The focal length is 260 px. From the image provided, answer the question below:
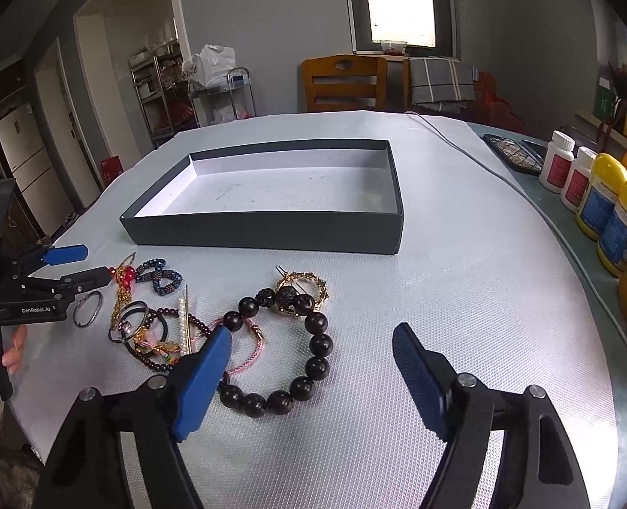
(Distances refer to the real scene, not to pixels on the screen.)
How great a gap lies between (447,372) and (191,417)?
0.274 feet

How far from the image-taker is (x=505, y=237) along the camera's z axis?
21.5cm

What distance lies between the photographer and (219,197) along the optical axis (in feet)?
1.02

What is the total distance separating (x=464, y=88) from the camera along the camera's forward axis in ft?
2.72

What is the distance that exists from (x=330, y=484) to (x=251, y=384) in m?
0.08

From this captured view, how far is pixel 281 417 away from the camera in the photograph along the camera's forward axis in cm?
12.8

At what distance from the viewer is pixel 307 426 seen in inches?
4.86

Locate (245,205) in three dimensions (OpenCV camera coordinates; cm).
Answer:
(-7.8, -5.7, 29.0)

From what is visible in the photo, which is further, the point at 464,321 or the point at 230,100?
the point at 230,100

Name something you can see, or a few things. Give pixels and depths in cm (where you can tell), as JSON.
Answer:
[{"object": "cable", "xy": [484, 169]}, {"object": "dark flat case", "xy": [512, 152], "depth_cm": 35.3}, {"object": "big black bead bracelet", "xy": [296, 358]}]

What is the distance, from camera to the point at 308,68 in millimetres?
1060

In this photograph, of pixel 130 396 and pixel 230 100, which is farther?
pixel 230 100

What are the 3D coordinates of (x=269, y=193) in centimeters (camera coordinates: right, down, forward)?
(-5.2, -7.2, 30.3)

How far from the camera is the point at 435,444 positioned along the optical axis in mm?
105

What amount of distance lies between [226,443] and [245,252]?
16.2cm

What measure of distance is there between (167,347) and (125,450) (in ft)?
0.28

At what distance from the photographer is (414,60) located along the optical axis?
849mm

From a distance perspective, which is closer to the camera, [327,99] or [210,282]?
[210,282]
